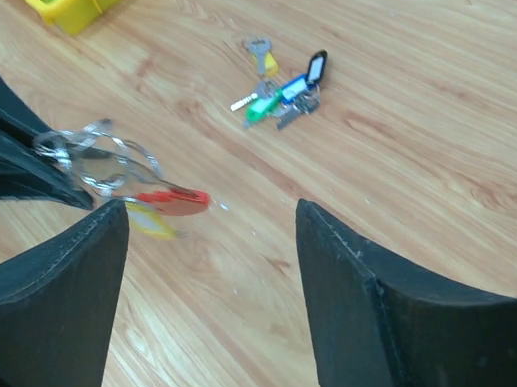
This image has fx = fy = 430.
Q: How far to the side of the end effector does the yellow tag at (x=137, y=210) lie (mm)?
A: It's 29 mm left.
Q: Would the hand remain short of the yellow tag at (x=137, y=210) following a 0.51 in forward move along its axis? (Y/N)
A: Y
